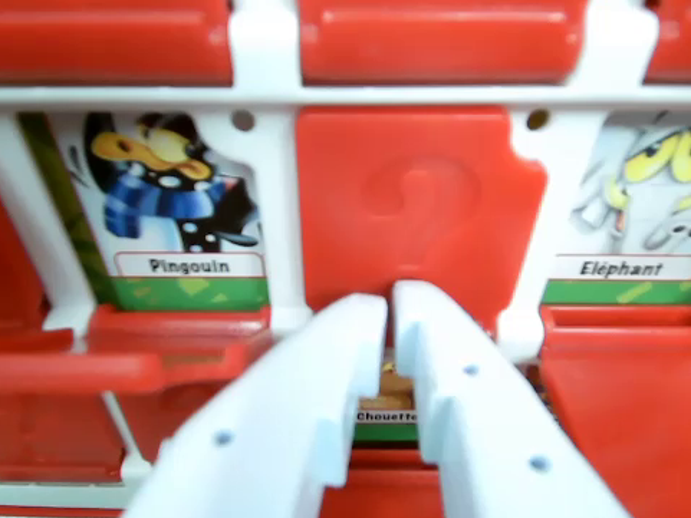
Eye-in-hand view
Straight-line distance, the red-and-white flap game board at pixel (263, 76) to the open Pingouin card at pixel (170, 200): 26mm.
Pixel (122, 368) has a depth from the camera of 66mm.
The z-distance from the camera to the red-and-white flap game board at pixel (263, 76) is 48mm.
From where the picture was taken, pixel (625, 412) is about 63mm away.
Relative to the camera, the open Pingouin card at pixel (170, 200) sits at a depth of 67mm.
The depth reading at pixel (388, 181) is 57mm.
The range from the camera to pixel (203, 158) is 63mm.
